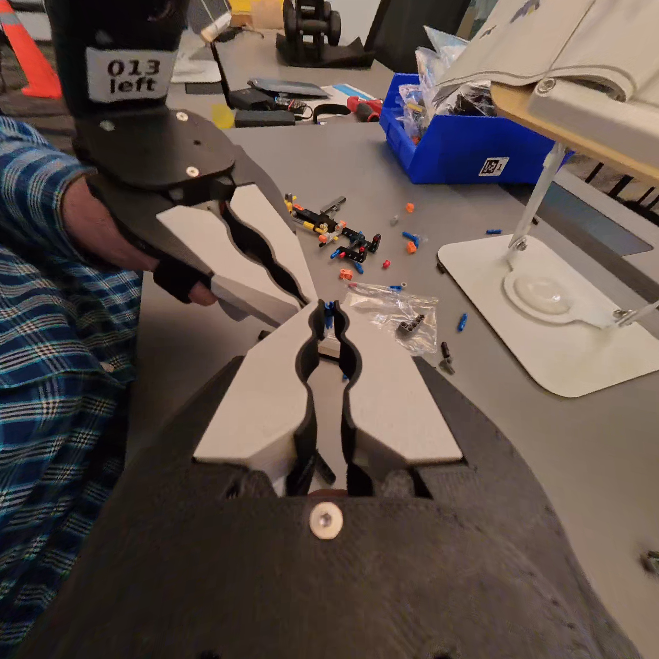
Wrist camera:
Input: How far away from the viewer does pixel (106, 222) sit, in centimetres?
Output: Depth: 16 centimetres.
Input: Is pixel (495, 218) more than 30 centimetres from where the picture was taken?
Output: Yep
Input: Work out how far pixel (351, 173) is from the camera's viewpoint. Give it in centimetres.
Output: 49 centimetres or so.
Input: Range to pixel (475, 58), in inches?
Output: Estimated at 12 inches.
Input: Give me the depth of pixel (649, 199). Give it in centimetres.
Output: Close to 167 centimetres.
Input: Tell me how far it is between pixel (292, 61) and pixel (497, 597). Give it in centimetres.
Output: Roughly 133 centimetres in a straight line.
